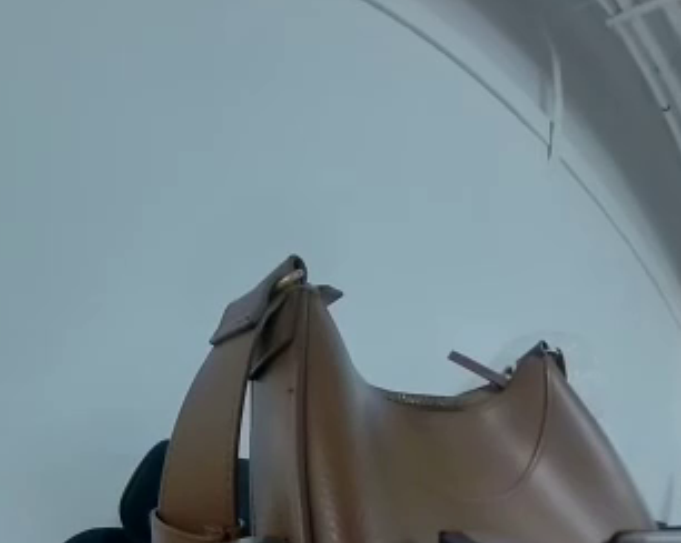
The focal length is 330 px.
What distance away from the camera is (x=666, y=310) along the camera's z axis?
1.65 m

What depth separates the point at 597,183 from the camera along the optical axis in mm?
1303

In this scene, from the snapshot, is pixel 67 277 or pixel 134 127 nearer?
pixel 67 277

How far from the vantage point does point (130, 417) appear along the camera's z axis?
1.378 ft

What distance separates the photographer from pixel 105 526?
350 mm

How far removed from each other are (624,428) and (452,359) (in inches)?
47.44

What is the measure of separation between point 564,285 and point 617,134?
134.8 centimetres

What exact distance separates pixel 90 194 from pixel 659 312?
2546mm

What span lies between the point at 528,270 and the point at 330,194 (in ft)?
2.04

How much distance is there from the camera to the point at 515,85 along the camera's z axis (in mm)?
1114

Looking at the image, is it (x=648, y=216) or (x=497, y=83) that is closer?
(x=497, y=83)

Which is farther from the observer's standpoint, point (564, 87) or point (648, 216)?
point (648, 216)

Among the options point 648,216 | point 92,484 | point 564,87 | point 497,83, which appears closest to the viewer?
point 92,484

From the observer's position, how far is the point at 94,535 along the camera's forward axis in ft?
0.99

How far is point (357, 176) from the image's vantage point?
2.310 ft

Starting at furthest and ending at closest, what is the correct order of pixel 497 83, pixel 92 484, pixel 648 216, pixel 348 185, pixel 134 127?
pixel 648 216 > pixel 497 83 > pixel 348 185 > pixel 134 127 > pixel 92 484

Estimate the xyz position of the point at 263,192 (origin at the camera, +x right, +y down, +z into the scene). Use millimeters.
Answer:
(-135, -142, 607)

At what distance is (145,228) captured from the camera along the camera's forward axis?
50.5 cm

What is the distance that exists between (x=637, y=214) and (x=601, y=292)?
2.827 feet

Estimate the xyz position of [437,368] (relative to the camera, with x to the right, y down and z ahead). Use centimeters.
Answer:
(21.1, 20.4, 68.7)

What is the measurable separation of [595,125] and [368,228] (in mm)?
1571

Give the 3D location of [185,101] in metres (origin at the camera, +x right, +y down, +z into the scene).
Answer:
(-0.273, -0.317, 0.584)

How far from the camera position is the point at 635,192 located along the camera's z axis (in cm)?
161.0
